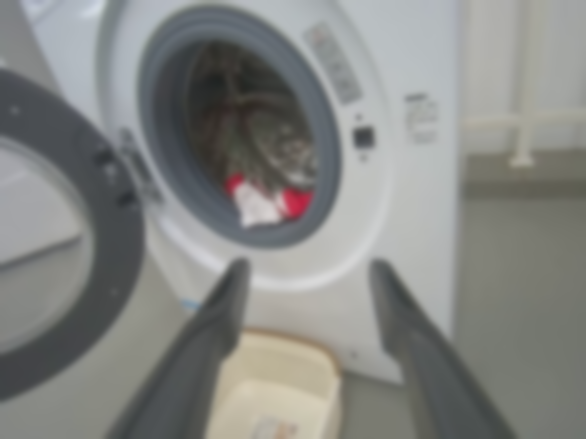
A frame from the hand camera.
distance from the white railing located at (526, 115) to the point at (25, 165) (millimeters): 1116
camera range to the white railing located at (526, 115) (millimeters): 806
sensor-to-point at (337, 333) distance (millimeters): 480
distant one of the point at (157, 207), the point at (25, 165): point at (157, 207)
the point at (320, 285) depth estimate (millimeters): 446
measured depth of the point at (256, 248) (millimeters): 498
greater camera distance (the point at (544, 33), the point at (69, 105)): point at (544, 33)
